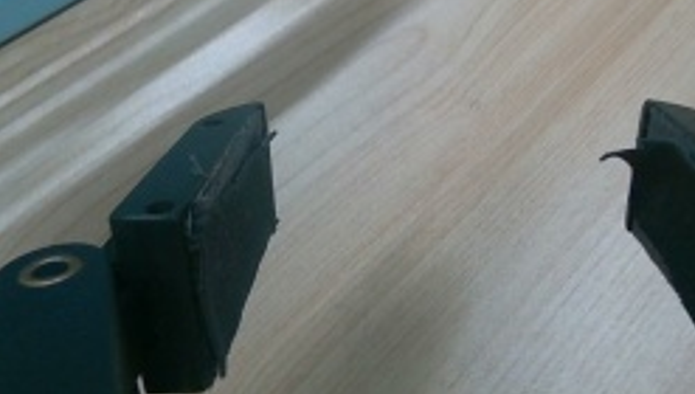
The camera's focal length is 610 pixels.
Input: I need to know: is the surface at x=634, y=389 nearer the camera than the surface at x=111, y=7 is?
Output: yes
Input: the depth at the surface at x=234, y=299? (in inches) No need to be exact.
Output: 3 inches
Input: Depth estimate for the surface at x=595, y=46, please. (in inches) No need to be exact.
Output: 7 inches
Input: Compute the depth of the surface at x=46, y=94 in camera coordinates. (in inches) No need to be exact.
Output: 6 inches
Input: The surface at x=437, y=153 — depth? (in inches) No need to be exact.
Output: 6 inches
